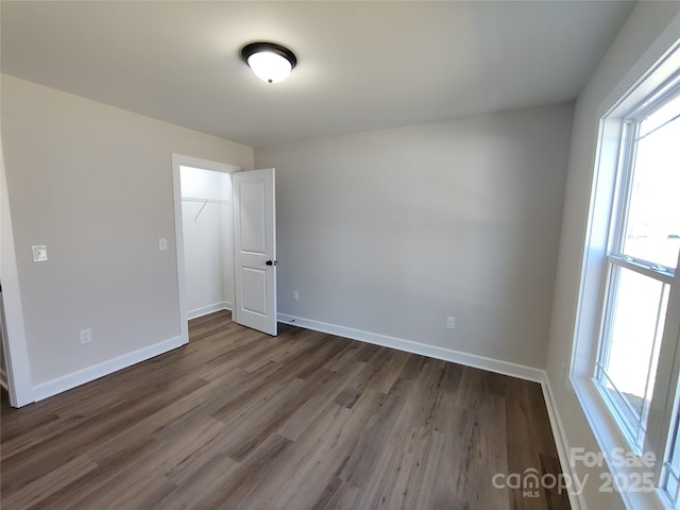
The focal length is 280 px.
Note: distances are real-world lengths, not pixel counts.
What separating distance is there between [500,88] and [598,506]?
8.19ft

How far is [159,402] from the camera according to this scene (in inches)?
89.9

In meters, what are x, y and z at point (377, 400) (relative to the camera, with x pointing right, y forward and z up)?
(0.31, 2.35, -1.21)

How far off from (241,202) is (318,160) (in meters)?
1.15

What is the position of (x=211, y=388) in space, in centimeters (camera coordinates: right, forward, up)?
(-112, 247, -117)

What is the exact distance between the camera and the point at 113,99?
240 centimetres

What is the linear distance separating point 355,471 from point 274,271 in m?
2.31

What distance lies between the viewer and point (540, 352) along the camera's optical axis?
8.51 ft

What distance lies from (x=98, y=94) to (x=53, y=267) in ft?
4.78

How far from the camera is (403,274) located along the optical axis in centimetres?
315

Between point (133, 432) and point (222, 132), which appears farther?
point (222, 132)

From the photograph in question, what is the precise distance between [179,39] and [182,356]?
2.83 metres

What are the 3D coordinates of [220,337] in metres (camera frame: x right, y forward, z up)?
(-1.49, 3.53, -1.03)

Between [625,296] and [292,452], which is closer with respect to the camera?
[625,296]

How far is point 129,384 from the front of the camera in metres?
2.52

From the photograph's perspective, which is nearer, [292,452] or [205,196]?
[292,452]

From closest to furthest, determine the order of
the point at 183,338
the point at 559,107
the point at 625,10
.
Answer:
1. the point at 625,10
2. the point at 559,107
3. the point at 183,338

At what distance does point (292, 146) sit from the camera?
12.2 feet

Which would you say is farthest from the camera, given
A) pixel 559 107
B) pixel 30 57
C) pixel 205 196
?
pixel 205 196

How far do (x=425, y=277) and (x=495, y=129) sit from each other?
155cm

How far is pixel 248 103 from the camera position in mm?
2453

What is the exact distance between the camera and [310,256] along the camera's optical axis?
148 inches

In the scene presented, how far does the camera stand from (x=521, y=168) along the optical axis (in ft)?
8.25
